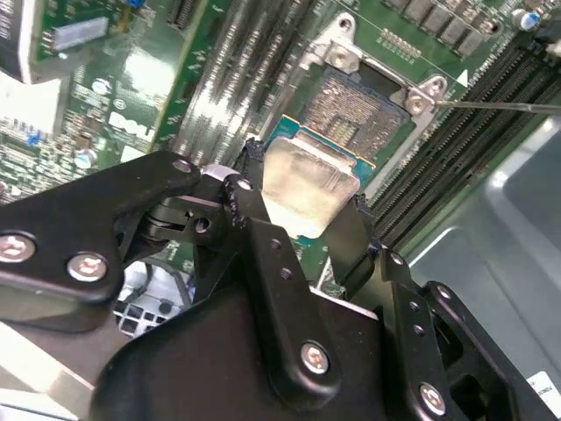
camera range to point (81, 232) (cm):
6.6
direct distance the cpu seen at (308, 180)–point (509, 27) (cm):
11.7
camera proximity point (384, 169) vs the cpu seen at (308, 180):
cpu seen at (308, 180)
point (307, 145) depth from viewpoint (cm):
13.8
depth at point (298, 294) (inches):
2.9
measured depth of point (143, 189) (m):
0.087
